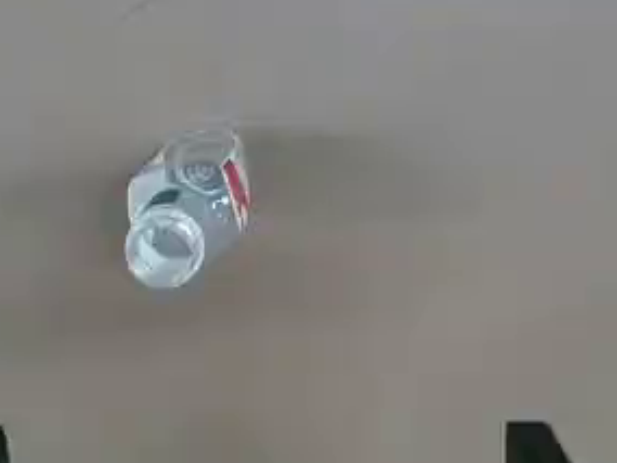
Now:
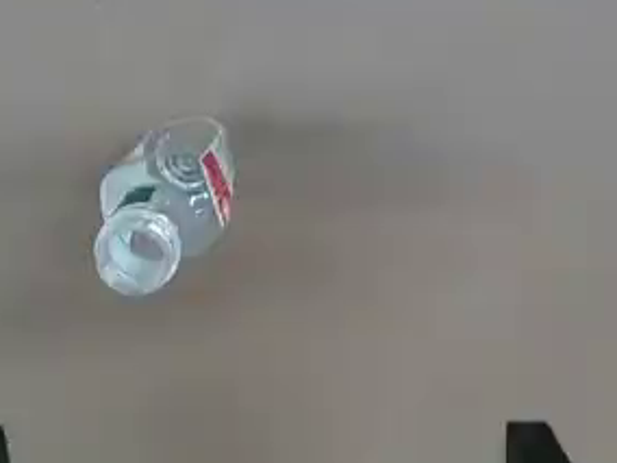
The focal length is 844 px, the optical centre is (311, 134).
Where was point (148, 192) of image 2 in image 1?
[174, 194]
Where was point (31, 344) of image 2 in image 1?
[50, 346]
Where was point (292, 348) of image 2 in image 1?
[300, 354]
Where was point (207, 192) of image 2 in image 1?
[227, 197]
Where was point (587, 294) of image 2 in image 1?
[583, 305]
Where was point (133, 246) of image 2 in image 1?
[159, 246]
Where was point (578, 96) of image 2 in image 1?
[575, 116]
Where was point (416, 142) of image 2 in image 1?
[421, 157]
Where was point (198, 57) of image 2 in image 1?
[217, 73]
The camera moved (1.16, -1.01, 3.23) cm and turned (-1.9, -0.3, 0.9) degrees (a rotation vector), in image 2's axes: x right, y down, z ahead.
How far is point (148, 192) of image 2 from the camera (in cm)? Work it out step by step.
Same point in image 1: (174, 194)
Lens distortion: small
Without the rotation = (174, 194) rotated by (1.9, 0.3, -0.9) degrees = (180, 168)
Parallax in x = 180 - 148 = 32 px
Pixels from centre = 180 - 311 = -131 px
Depth = (focal length × move right - pixels from centre × move ahead) / parallax = (844 × 1.16 - (-131) × 3.23) / 32 = (979.04 - (-423.13)) / 32 = 1402.17 / 32 = 43.8 cm
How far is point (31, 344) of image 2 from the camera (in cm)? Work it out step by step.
Same point in image 1: (50, 346)
Lens distortion: small
Without the rotation = (50, 346) rotated by (1.9, 0.3, -0.9) degrees = (60, 320)
Parallax in x = 60 - 31 = 29 px
Pixels from centre = 60 - 311 = -251 px
Depth = (focal length × move right - pixels from centre × move ahead) / parallax = (844 × 1.16 - (-251) × 3.23) / 29 = (979.04 - (-810.73)) / 29 = 1789.77 / 29 = 61.7 cm
